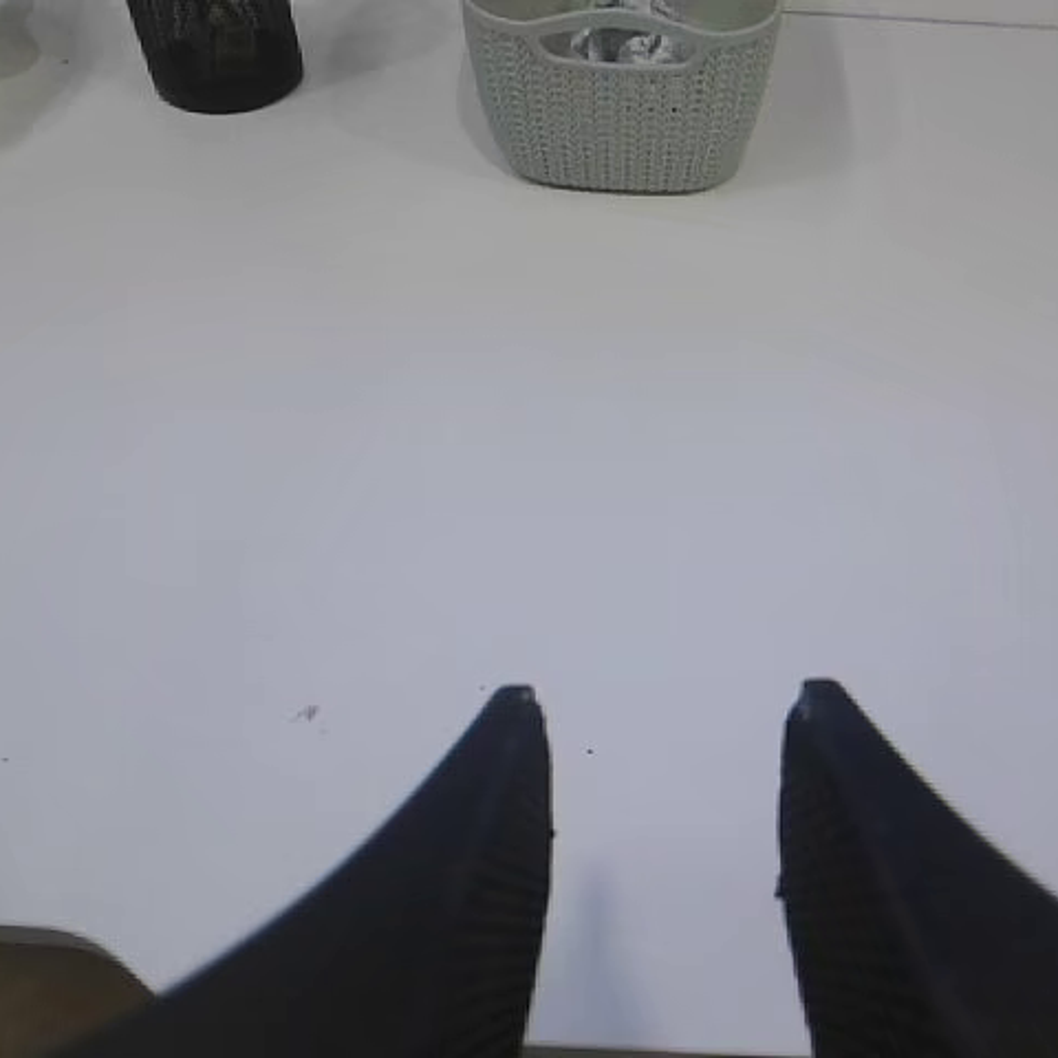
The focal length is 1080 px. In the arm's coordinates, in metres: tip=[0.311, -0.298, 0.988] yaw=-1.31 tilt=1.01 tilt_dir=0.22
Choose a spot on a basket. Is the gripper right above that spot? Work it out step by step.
Basket: pixel (596, 126)
Where the gripper would land: (609, 1011)
Error right in the image: about -0.010 m
Error up in the image: about 0.379 m
Image right, in the arm's axes = (cos(yaw), sin(yaw)) = (cos(-1.31), sin(-1.31)) = (0.258, -0.966)
Image up, in the arm's axes = (-sin(yaw), cos(yaw)) = (0.966, 0.258)
Move = error right * image right + error up * image up = -0.010 * (0.258, -0.966) + 0.379 * (0.966, 0.258) = (0.364, 0.107) m
New position = tip + move = (0.311, -0.298) + (0.364, 0.107) = (0.675, -0.191) m
Distance to move = sqrt(0.364^2 + 0.107^2) = 0.379 m
Lined up (within 0.02 m)? 0.379 >= 0.02, so no
